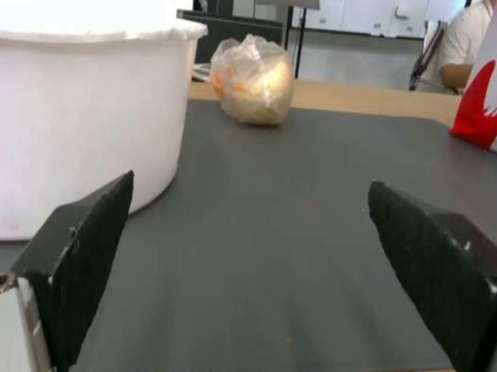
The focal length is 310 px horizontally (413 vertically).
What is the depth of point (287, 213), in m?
0.22
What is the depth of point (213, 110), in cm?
41.5
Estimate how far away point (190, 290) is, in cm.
15.3
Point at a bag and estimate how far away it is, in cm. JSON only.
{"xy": [251, 73], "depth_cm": 35.6}
